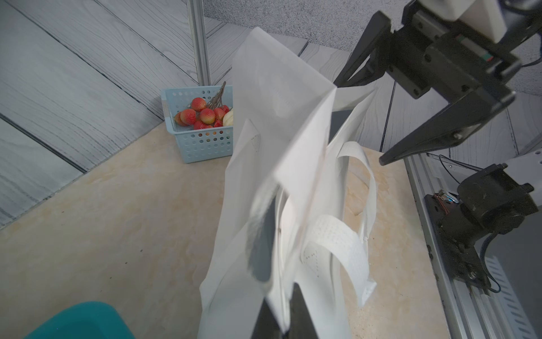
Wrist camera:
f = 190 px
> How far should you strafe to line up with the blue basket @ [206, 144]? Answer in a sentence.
In the left-right direction, the blue basket @ [206, 144] is displaced from the claw by 6.1 inches to the left.
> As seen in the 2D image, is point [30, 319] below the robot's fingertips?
Yes.
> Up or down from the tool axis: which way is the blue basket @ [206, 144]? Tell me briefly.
Shift down.
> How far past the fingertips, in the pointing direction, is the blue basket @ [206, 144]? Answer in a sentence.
Counting only the direction the gripper points, the blue basket @ [206, 144] is ahead of the jaw tips by 13.5 inches.
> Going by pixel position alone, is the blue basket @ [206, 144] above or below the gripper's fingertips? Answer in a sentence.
In the picture, the blue basket @ [206, 144] is above the gripper's fingertips.
